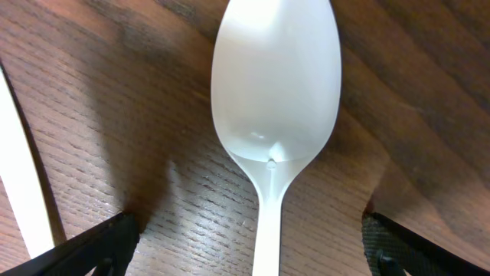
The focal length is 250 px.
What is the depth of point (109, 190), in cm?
9.2
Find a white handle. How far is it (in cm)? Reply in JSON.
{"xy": [268, 240], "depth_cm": 10.1}
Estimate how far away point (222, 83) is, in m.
0.07
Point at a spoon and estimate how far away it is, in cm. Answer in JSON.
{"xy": [276, 77], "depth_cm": 7.2}
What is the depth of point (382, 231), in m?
0.08
